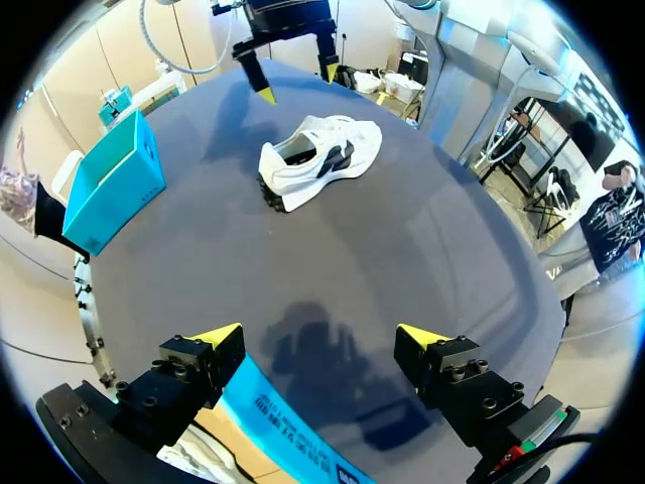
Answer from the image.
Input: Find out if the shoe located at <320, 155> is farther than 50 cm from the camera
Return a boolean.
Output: false
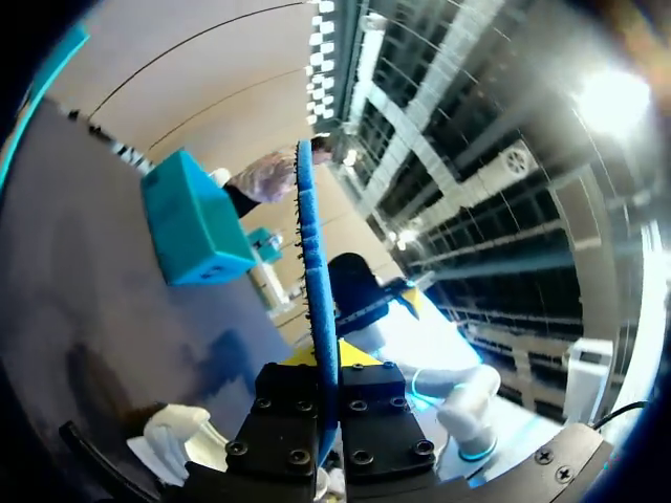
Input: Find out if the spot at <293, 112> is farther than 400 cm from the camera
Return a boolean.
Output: false
